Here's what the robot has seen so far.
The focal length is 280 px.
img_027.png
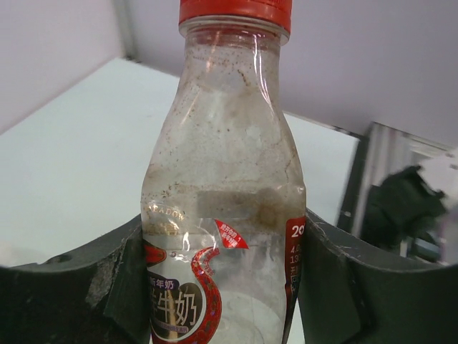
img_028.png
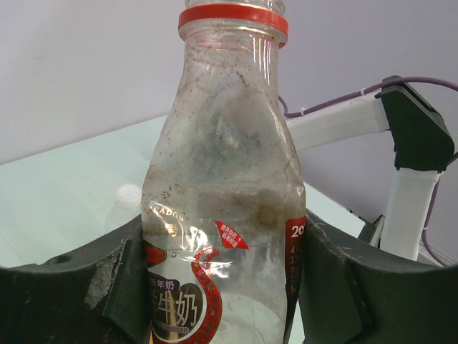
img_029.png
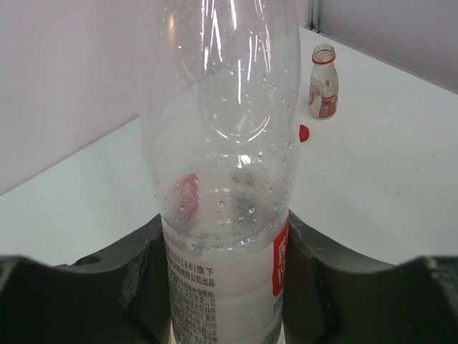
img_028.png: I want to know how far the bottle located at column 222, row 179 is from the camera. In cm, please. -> around 9.8 centimeters
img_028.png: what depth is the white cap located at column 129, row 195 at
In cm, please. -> around 35.9 centimeters
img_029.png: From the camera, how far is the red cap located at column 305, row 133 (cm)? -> around 56.3 centimeters
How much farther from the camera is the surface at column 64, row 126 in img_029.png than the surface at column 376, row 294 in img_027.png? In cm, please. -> 58.3 centimeters
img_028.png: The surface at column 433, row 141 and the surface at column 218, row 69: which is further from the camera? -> the surface at column 433, row 141
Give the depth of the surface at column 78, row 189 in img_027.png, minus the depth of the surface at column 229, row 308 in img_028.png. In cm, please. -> 42.0 centimeters
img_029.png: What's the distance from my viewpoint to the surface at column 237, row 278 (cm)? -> around 8.8 centimeters
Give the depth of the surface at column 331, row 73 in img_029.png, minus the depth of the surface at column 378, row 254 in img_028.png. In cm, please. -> 43.1 centimeters
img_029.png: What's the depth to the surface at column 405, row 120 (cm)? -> around 54.3 centimeters
